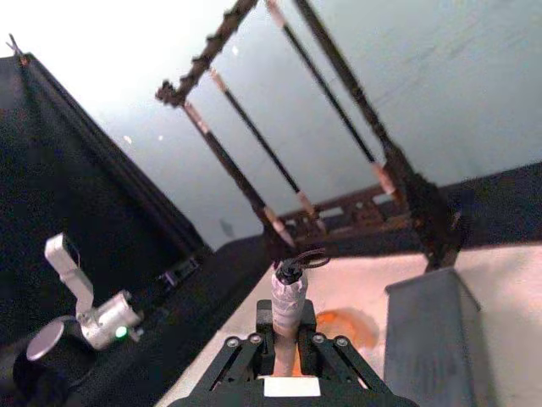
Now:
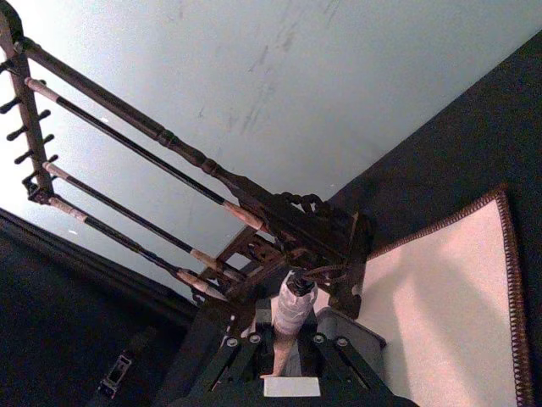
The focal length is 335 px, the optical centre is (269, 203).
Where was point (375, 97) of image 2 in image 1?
[505, 124]
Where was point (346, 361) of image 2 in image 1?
on the gripper
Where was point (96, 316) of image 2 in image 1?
[122, 224]
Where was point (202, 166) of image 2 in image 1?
[374, 127]
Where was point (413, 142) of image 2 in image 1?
[522, 172]
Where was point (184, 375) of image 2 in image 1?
[200, 300]
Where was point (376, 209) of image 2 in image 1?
[471, 215]
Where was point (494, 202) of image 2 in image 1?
out of view
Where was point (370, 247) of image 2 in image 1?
[466, 241]
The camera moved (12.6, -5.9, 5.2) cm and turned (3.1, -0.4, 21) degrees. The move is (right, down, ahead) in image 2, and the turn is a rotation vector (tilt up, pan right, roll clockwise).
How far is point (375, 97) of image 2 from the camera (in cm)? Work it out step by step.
Match in image 1: (505, 124)
Lens distortion: small
Corrected for the turn = (505, 124) rotated by (-3.1, 0.4, -21) degrees = (464, 64)
Shift in x = 464 - 375 = 89 px
Pixels from centre = 464 - 269 = 195 px
Depth = (focal length * move right - pixels from centre * move ahead) / shift = (335 * 12.6 - 195 * 5.2) / 89 = (4221 - 1014) / 89 = 3207 / 89 = 36.0 cm
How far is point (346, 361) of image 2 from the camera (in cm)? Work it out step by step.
Match in image 1: it moves with the camera, so can't triangulate
Estimated depth: about 12.7 cm
